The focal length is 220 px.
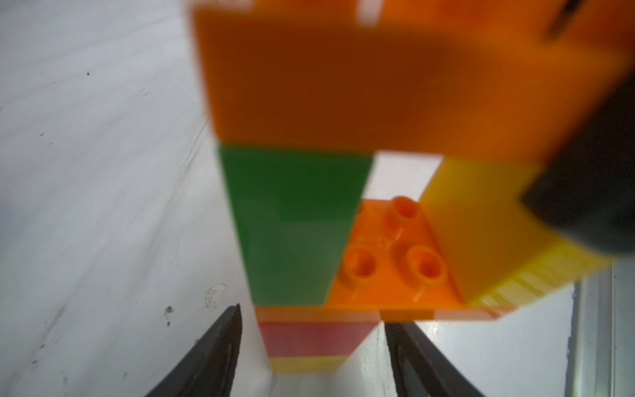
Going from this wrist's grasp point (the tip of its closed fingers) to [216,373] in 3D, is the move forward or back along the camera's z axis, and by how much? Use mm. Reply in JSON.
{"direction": "back", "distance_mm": 21}

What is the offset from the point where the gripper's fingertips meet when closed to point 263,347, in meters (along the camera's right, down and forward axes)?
(-0.027, 0.026, 0.023)

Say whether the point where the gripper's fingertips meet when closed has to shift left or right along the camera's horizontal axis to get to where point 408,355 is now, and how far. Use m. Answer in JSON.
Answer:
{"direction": "right", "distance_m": 0.032}

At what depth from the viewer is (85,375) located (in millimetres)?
106

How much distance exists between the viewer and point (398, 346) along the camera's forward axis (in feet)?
0.28

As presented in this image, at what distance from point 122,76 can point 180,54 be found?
61 mm

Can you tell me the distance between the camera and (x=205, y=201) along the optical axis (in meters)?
0.16

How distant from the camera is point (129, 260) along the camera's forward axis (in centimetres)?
13.4

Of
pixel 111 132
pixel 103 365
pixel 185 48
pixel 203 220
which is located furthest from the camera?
pixel 185 48

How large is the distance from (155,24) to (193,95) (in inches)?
5.76

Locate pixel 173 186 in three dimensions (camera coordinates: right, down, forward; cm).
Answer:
(-10.3, -0.5, 16.2)

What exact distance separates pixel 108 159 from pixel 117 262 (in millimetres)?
82

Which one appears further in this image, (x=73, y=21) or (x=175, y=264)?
(x=73, y=21)

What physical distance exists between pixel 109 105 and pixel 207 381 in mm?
235

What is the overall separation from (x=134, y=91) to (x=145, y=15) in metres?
0.15

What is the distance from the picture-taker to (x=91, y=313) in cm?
11.9

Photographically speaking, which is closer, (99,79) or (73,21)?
(99,79)

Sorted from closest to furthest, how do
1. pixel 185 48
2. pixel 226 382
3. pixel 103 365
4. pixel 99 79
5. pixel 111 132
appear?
pixel 226 382
pixel 103 365
pixel 111 132
pixel 99 79
pixel 185 48

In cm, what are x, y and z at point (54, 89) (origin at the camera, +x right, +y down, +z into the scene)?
(-23.8, -8.9, 20.3)

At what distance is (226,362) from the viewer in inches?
3.19

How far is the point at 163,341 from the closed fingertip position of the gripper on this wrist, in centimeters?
8.4

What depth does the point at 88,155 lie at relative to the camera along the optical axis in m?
0.17

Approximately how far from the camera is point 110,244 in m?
0.14

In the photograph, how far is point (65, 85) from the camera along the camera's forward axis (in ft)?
0.68

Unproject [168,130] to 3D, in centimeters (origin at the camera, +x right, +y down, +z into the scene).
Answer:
(-12.4, -5.0, 18.8)

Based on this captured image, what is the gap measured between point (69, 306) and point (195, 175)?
0.313 feet

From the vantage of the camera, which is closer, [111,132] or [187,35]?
[111,132]
